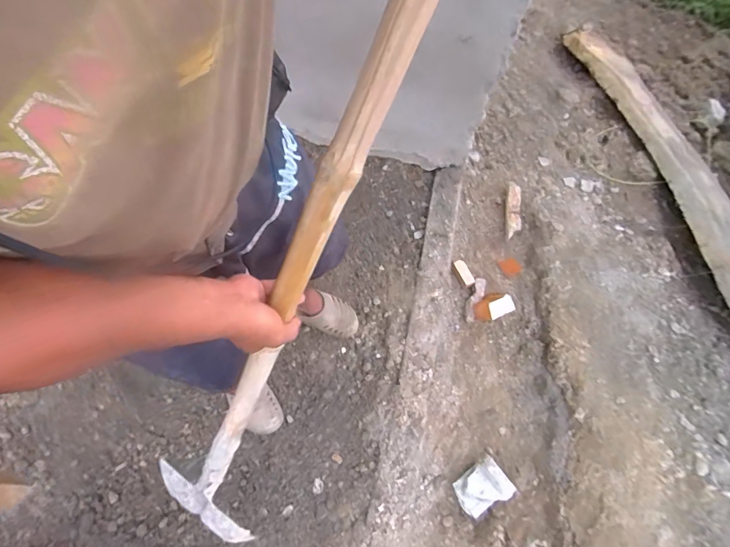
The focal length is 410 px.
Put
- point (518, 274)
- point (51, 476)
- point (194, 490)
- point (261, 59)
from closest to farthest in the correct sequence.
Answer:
1. point (261, 59)
2. point (194, 490)
3. point (51, 476)
4. point (518, 274)

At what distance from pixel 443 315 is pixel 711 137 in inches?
56.07

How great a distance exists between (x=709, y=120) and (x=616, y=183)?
546 mm

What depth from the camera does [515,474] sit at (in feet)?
3.774

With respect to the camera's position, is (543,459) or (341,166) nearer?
(341,166)

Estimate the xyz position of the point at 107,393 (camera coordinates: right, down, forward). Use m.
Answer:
(-0.733, 0.343, 1.175)

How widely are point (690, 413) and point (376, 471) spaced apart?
856mm

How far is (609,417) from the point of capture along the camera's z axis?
109.5 cm

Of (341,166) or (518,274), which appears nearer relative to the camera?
(341,166)

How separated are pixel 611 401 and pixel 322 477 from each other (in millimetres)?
810

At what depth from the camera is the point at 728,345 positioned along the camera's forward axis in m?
1.178

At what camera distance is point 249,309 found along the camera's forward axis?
467 millimetres

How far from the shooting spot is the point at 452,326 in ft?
4.448

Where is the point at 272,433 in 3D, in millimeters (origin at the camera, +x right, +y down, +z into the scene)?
(-260, 449, 1154)

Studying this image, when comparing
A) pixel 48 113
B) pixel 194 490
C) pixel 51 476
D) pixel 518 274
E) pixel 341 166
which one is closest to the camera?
pixel 48 113

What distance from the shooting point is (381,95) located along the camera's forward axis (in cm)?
38.7

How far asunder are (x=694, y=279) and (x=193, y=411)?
1.604 metres

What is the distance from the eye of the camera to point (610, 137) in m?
1.699

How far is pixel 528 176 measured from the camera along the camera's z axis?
1.570 m

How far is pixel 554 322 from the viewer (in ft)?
4.219

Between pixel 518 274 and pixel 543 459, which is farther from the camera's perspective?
pixel 518 274

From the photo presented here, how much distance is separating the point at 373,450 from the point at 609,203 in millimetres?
1237

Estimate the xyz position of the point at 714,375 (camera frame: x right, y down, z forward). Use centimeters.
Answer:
(97.1, 28.3, 114.4)
